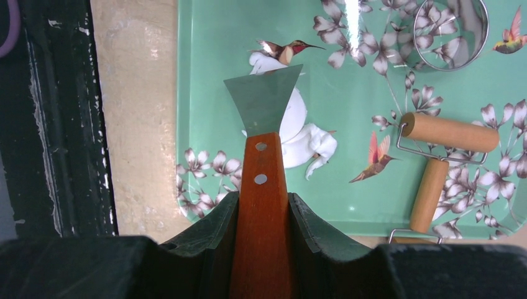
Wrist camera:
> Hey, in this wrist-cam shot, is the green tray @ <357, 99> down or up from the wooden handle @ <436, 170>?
up
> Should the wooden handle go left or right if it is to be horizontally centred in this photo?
left
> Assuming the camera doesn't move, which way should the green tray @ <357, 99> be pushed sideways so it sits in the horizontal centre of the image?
left
